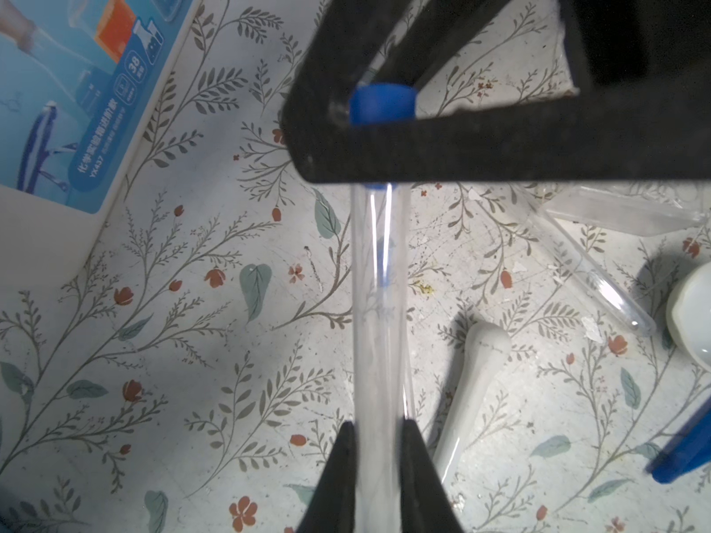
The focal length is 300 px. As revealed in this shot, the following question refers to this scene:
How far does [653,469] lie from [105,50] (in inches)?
14.66

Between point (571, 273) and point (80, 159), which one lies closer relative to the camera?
point (80, 159)

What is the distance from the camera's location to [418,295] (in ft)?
0.614

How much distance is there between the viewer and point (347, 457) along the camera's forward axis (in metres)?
0.077

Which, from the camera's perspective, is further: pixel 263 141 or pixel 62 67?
pixel 263 141

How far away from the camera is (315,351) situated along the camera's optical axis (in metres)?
0.186

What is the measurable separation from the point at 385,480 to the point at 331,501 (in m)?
0.024

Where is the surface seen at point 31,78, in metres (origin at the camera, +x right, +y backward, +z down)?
(-0.131, -0.132, -0.072)

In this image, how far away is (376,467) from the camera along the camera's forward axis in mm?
82

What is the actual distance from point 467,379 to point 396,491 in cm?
9.8

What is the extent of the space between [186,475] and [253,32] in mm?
267

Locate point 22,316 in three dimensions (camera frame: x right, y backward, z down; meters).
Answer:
(-0.199, -0.195, 0.028)

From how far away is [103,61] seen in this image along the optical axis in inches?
6.21

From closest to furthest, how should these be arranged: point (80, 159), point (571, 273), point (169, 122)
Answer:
point (80, 159)
point (571, 273)
point (169, 122)

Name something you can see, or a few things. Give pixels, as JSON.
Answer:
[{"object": "capped tube", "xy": [379, 300]}, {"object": "clear plastic rack", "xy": [619, 214]}]

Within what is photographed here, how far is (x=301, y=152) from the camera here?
0.066m

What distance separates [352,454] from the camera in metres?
0.078

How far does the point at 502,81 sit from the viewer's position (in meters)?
0.200
